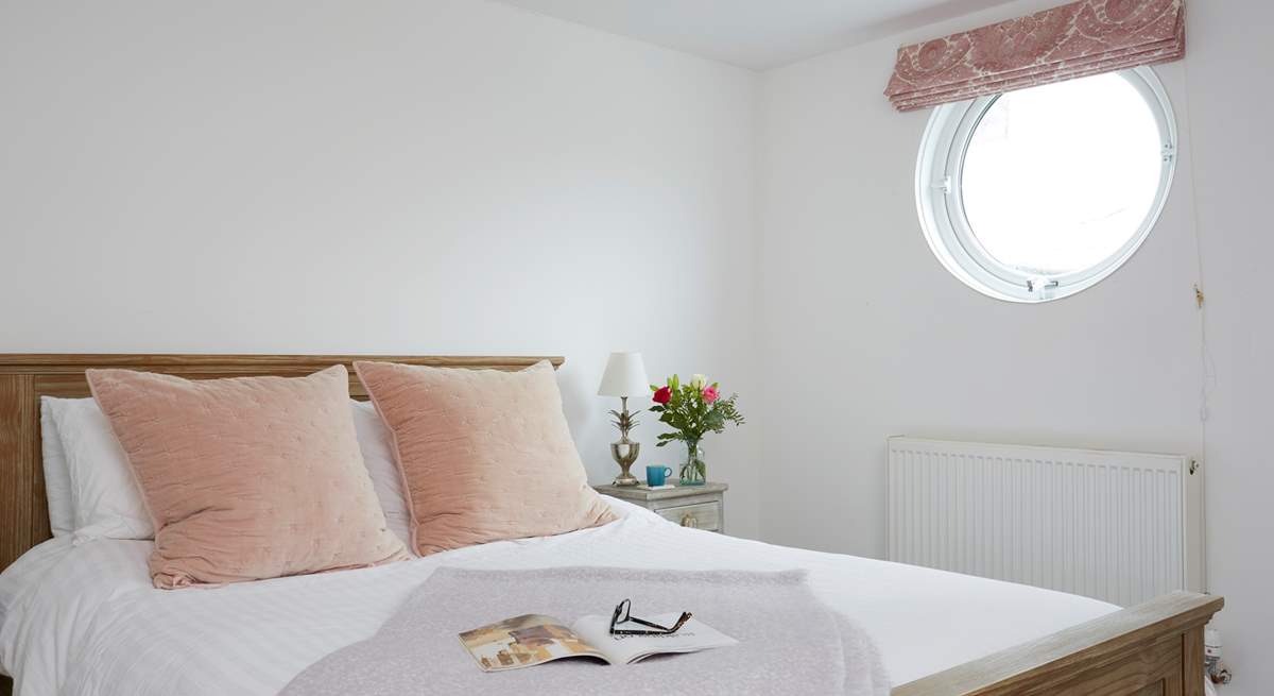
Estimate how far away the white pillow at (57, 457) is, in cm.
239.3
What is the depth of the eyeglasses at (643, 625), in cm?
161.2
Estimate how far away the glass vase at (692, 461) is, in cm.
364.6
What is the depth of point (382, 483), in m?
2.62
